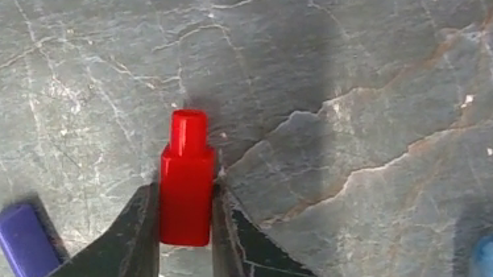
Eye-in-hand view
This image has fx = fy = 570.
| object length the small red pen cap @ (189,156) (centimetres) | 3 |
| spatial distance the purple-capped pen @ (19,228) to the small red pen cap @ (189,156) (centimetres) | 5 |
